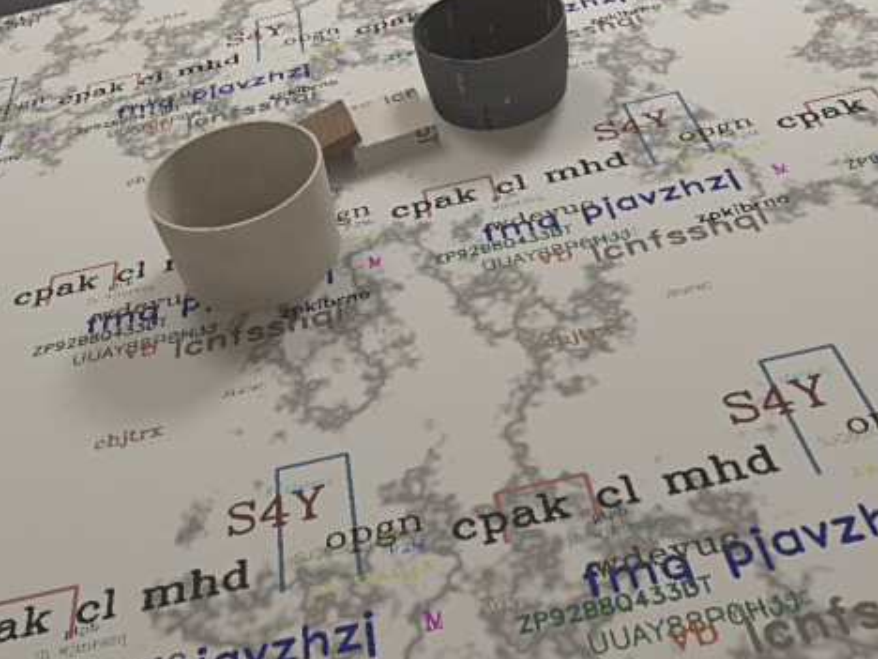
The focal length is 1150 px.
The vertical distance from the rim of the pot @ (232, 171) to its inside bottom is 6 cm.
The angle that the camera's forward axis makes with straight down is 47 degrees.
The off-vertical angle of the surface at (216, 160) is 3 degrees.
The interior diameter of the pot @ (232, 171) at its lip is 10 cm.
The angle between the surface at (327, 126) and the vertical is 78 degrees.
